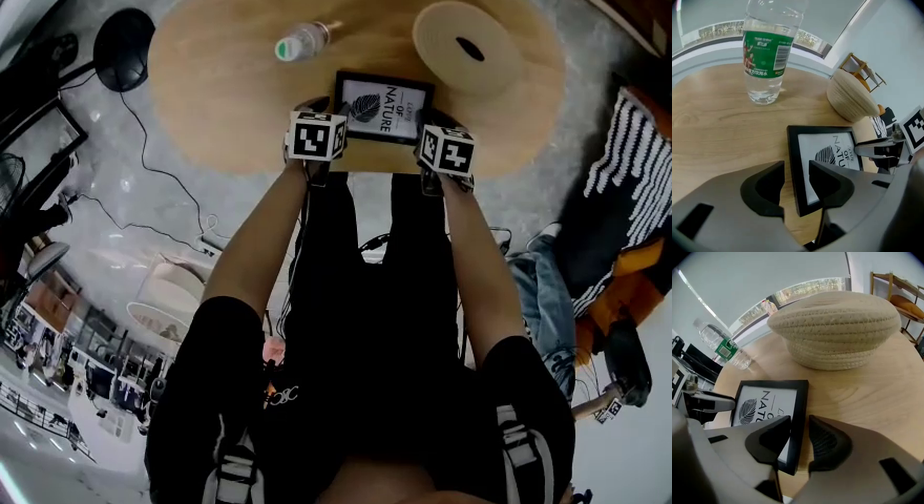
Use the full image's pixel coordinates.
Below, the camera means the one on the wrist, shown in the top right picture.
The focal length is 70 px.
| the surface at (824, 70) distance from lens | 81 cm |
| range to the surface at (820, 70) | 81 cm |
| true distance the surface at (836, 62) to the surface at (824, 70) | 23 cm |
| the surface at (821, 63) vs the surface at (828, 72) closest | the surface at (821, 63) |
